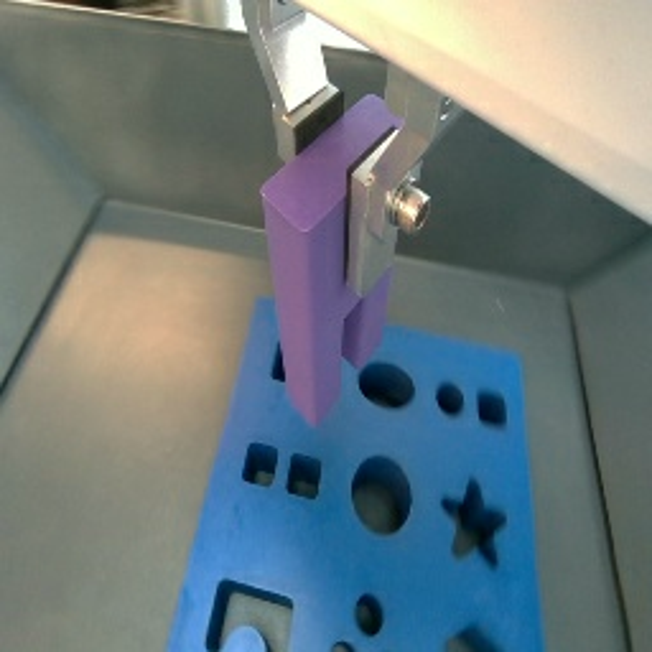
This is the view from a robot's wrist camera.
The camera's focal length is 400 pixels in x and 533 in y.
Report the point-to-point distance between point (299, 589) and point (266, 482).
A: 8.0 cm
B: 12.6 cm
A
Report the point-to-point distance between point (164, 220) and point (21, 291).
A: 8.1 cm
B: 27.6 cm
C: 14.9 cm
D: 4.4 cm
C
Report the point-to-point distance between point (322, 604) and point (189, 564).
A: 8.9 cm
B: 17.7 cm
A
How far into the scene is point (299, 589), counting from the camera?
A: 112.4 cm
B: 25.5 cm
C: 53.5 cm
B
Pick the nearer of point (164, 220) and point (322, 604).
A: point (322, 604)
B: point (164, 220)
A
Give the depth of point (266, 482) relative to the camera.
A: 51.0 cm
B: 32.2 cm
B
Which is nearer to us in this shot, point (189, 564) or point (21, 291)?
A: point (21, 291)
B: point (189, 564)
B
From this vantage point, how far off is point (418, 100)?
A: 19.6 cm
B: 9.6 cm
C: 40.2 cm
B
